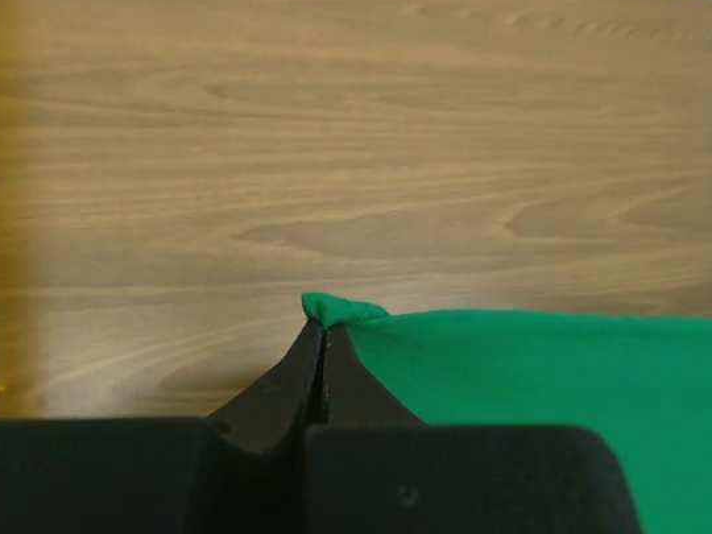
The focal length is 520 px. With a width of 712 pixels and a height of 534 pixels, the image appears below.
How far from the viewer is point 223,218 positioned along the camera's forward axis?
0.968ft

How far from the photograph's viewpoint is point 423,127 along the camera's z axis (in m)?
0.364

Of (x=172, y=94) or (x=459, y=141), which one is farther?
(x=459, y=141)

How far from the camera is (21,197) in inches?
10.21

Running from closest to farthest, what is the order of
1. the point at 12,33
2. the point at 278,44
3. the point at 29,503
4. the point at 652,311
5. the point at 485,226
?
the point at 29,503 < the point at 12,33 < the point at 278,44 < the point at 485,226 < the point at 652,311

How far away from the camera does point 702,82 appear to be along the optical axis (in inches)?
19.67

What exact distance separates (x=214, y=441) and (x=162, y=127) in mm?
290

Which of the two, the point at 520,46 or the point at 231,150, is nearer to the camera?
the point at 231,150

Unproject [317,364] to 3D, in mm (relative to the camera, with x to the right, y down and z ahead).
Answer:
(-8, 21, 109)

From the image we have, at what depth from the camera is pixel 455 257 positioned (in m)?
0.346

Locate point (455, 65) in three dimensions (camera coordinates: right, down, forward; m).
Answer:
(0.075, -0.152, 0.389)

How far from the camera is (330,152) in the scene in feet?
1.086

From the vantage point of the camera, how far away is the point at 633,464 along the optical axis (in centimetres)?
23.8

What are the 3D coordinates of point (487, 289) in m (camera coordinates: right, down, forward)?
(0.088, 0.015, 0.349)

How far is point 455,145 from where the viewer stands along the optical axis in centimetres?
36.9

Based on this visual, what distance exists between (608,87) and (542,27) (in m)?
0.078

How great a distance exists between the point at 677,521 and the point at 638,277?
0.694ft

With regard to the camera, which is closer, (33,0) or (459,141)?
(33,0)

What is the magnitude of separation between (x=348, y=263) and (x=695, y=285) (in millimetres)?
306

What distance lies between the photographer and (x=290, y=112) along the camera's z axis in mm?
328

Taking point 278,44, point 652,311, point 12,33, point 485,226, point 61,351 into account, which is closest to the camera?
point 61,351

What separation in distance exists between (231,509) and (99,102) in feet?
0.973

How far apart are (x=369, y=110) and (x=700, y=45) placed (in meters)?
0.389
